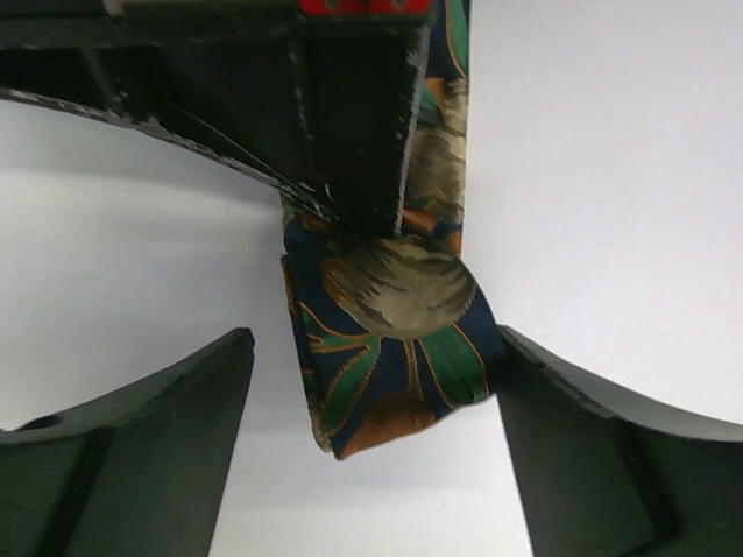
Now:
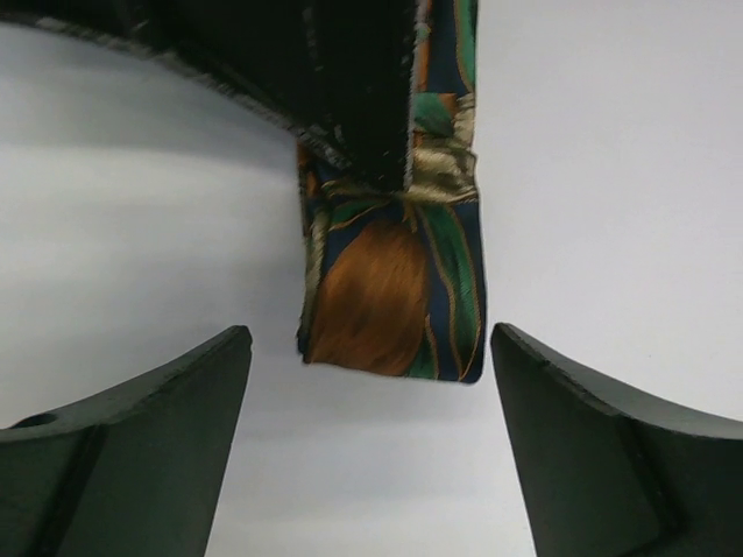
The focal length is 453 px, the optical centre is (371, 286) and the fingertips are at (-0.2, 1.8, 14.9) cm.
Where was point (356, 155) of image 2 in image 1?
[345, 210]
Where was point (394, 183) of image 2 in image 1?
[383, 236]
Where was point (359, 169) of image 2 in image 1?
[347, 223]
